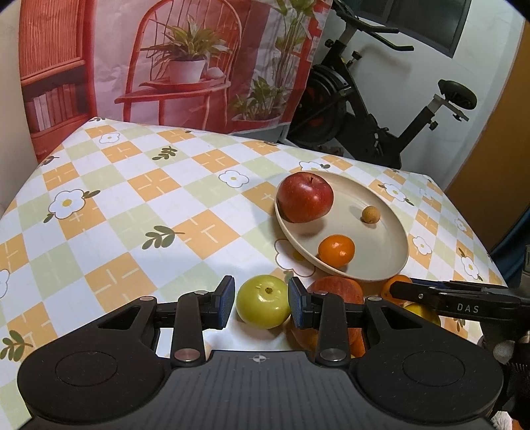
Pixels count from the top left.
[request] I'm wondering whether the red apple at (x=304, y=196) is less wide than 4 inches. Return a boolean.
[reply] true
[request] From where the camera stands, is the exercise bike or the plate at (x=381, y=244) closer?
[reply] the plate
[request] Give the depth of the green apple at (x=262, y=302) relative to the camera. No need to be exact.
[reply] around 7 inches
